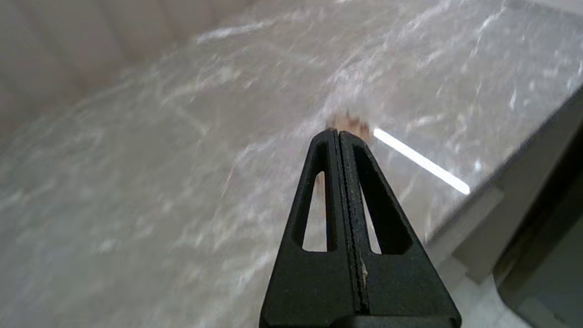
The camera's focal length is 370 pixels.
camera-to-surface at (x=82, y=168) distance (cm): 43.6
the surface at (x=390, y=83) camera range (cm): 45.5
depth reading for the surface at (x=479, y=72) (cm): 44.5
shallower of the surface at (x=111, y=39) and the surface at (x=462, y=117): surface at (x=462, y=117)
the surface at (x=102, y=195) compared to the surface at (x=553, y=231), nearer: surface at (x=102, y=195)
the surface at (x=102, y=195) to the surface at (x=479, y=72) dist (cm): 46.7
the surface at (x=390, y=83) to the surface at (x=553, y=231) dist (cm): 58.0
